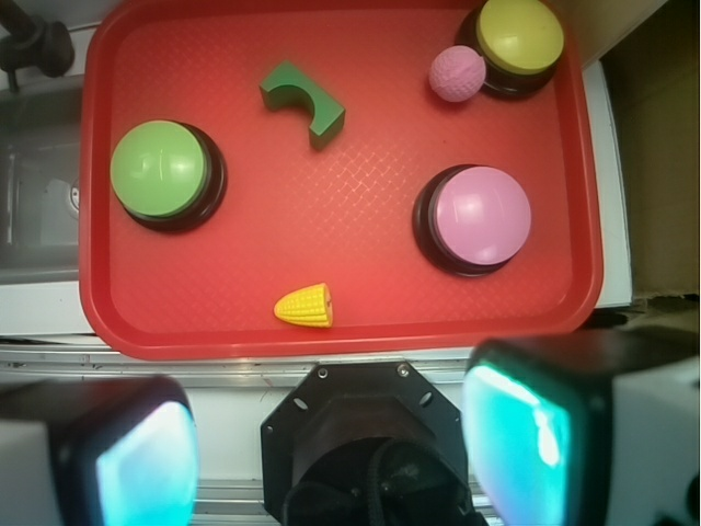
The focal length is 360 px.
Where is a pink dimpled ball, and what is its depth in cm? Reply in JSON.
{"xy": [457, 73], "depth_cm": 27.9}
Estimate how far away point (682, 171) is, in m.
0.258
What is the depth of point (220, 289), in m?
0.296
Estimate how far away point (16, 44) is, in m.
0.276
